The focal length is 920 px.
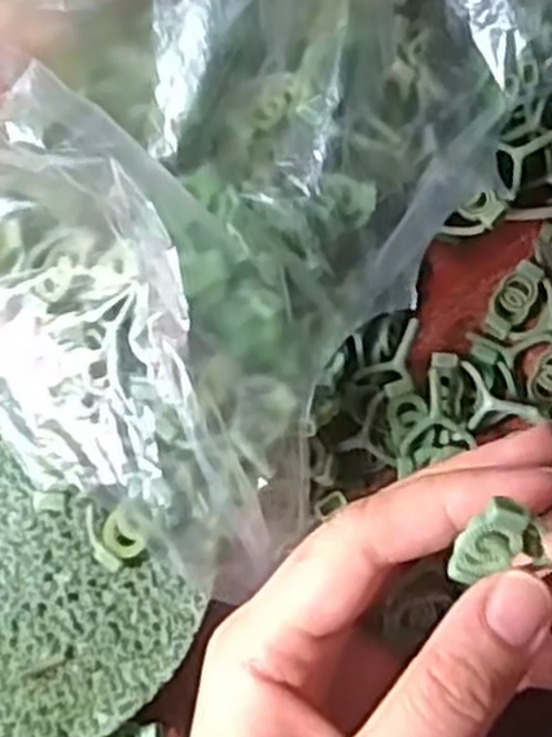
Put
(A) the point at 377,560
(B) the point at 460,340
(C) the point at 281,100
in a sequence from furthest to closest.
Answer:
(B) the point at 460,340 → (C) the point at 281,100 → (A) the point at 377,560

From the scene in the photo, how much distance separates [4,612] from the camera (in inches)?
10.72

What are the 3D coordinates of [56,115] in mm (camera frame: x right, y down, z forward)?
(-56, -64, 228)

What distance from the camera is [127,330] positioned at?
25.4 centimetres

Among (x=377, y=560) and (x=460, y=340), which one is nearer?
(x=377, y=560)

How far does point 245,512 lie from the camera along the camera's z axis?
0.258 m

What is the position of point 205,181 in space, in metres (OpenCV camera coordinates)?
(-0.021, -0.056, 0.271)

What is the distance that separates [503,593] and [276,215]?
0.117 metres

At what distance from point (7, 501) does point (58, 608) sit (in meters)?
0.033

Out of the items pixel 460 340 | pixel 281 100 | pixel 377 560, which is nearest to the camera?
pixel 377 560

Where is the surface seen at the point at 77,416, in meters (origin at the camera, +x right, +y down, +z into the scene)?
(-0.054, 0.012, 0.258)

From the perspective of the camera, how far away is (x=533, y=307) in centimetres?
30.7

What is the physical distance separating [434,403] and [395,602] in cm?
6.4

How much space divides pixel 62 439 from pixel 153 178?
7.7 centimetres

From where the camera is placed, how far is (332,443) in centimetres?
29.3

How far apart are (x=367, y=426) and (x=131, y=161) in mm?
113

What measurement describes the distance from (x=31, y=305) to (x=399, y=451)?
0.119 m

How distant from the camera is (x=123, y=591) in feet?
0.899

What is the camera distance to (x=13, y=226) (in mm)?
271

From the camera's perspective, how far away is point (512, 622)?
21.3 cm

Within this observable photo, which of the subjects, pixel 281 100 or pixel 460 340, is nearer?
pixel 281 100

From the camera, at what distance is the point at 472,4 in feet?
0.890
